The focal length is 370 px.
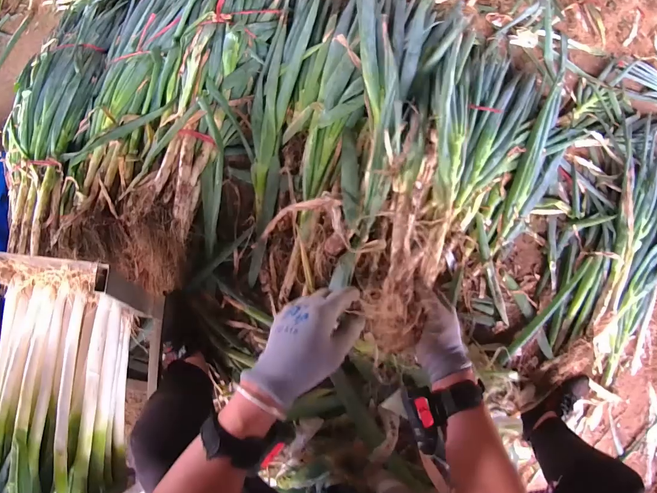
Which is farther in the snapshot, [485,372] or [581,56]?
[581,56]

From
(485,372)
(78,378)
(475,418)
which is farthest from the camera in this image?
(485,372)

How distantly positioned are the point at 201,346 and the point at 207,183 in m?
0.336

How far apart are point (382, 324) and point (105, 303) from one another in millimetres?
395

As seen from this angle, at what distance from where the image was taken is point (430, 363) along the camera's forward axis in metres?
0.446

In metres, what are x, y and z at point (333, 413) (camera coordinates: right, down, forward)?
(0.006, 0.276, 0.565)

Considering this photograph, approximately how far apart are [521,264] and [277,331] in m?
0.676

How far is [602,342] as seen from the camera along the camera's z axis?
2.367 ft

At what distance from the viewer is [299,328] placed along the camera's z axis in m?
0.329

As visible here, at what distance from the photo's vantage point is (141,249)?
706 mm

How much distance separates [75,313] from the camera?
0.456 metres

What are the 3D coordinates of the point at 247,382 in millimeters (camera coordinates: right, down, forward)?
(-75, 126, 316)

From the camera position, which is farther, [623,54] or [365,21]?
[623,54]

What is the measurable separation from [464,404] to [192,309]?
55.7 centimetres

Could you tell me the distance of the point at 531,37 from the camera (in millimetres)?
1006

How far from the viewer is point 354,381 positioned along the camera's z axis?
593 mm

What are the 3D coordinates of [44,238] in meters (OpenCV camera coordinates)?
(-0.653, -0.009, 0.658)

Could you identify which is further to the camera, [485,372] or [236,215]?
[236,215]

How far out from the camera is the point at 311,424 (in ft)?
1.835

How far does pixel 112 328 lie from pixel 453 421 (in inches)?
19.23

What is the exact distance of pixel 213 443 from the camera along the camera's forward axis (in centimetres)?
27.6

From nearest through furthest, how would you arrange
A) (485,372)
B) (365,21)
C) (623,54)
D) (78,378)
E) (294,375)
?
(294,375) → (78,378) → (485,372) → (365,21) → (623,54)

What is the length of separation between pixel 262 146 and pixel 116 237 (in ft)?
1.257
